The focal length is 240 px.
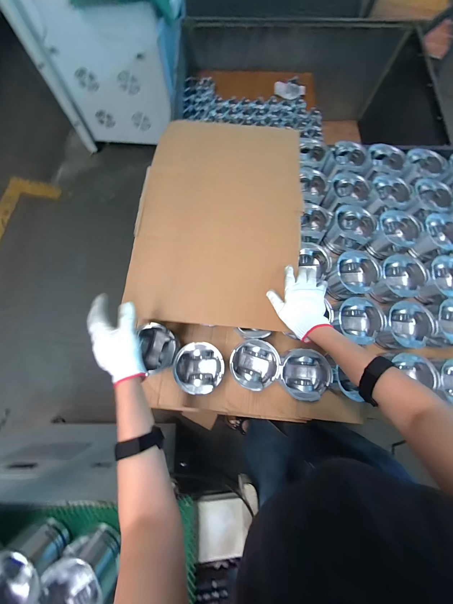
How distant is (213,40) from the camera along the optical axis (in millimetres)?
1169

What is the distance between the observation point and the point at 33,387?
4.338 ft

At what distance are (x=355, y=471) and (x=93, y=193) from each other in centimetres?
195.1

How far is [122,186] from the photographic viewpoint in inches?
65.46

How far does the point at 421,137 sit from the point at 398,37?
52.4 cm

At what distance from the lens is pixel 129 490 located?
31.5cm

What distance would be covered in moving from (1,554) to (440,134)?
185.6 centimetres

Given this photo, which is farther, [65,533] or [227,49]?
[227,49]

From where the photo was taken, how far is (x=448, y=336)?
1.827 feet

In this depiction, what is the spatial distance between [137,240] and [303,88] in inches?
51.75

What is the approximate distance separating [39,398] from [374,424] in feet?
5.31

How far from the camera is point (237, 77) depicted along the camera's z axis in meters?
1.25

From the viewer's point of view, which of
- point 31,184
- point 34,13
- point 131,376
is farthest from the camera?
point 31,184

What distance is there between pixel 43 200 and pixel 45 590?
6.086 ft

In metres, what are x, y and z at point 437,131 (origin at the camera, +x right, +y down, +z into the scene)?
(0.908, -0.735, 1.013)

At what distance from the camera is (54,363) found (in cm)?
138.2

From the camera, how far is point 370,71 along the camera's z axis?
4.293ft

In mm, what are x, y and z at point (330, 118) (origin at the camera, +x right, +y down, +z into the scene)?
(702, -1246, 1596)

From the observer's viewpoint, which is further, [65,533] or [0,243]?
[0,243]

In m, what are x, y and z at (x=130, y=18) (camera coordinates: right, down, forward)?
(-0.439, -1.294, 1.076)

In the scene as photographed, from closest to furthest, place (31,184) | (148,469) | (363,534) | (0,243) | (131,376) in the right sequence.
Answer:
1. (363,534)
2. (148,469)
3. (131,376)
4. (0,243)
5. (31,184)

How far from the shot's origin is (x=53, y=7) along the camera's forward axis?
1.03 m

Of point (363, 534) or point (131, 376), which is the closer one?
point (363, 534)
